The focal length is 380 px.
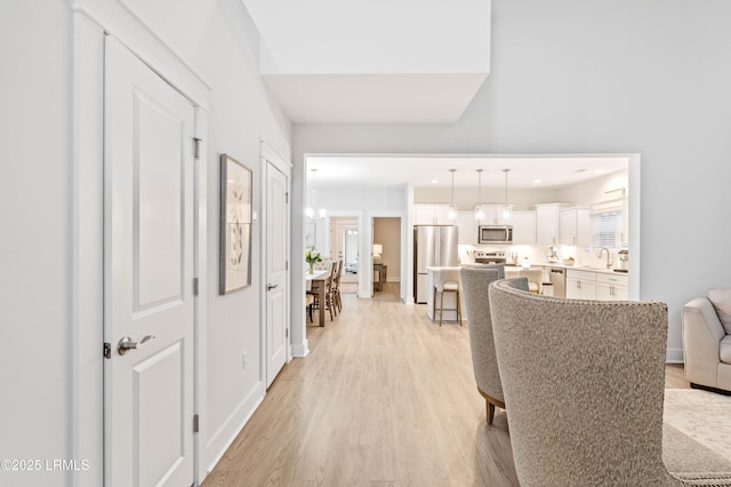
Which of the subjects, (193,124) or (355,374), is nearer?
(193,124)

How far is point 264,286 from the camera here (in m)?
3.19

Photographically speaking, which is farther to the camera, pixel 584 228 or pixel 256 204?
pixel 584 228

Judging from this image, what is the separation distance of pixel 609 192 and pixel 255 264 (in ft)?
22.0

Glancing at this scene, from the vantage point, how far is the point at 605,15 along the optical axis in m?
3.82

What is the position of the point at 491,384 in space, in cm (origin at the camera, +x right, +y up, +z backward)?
(83, -93, -251)

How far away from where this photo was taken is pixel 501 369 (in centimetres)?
136

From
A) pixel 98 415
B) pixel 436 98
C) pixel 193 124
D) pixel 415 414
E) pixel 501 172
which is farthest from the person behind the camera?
pixel 501 172

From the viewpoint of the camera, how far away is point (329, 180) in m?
7.99

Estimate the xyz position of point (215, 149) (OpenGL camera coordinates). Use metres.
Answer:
(-0.88, 0.55, -2.23)

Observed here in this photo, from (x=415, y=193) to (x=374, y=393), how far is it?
6.40 metres

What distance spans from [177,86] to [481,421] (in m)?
2.79

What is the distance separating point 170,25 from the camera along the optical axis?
174 cm

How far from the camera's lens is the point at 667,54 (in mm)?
3834

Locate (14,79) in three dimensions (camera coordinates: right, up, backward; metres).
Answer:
(-0.93, 0.43, -1.00)

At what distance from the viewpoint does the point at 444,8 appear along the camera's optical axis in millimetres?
2846

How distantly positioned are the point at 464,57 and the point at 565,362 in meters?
2.51

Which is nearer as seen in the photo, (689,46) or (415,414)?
(415,414)

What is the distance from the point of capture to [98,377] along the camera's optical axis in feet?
4.24

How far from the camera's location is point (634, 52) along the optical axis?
3.83 metres

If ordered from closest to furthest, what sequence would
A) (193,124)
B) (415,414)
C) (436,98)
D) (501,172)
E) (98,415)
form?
1. (98,415)
2. (193,124)
3. (415,414)
4. (436,98)
5. (501,172)

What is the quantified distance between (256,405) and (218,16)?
268 cm

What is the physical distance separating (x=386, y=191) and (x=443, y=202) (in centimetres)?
136
